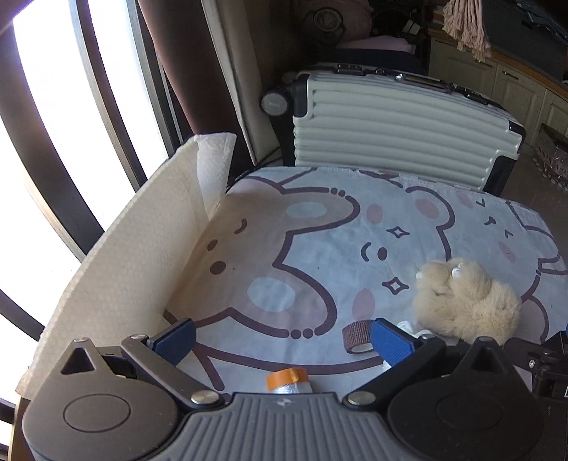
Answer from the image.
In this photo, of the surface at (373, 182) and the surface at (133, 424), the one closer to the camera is the surface at (133, 424).
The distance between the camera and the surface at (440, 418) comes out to 4.7 cm.
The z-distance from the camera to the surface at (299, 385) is 23.2 cm.
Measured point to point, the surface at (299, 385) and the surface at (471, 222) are 39.7 cm apart.
